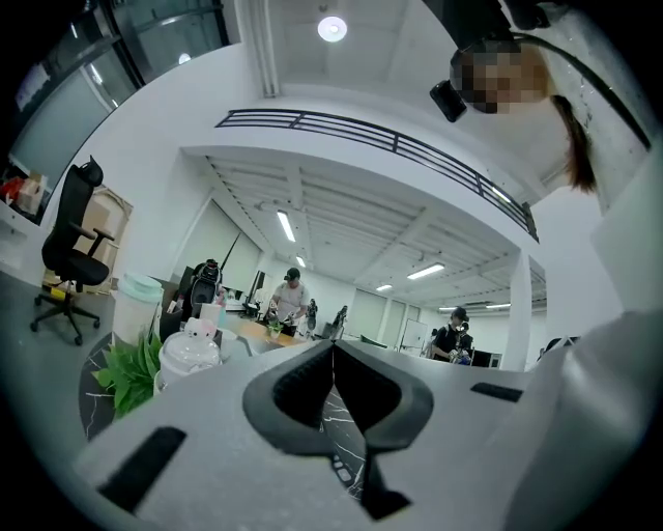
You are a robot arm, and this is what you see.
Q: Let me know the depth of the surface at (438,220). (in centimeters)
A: Close to 202.1 centimeters.
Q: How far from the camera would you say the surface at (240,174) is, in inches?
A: Maybe 96.2 inches.
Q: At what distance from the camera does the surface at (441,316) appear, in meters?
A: The camera is 5.194 meters from the surface at (441,316).
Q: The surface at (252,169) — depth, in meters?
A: Close to 2.267 meters.
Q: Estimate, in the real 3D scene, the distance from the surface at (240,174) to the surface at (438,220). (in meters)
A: About 3.461 meters, straight-line.
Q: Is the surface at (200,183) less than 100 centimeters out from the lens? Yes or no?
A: no
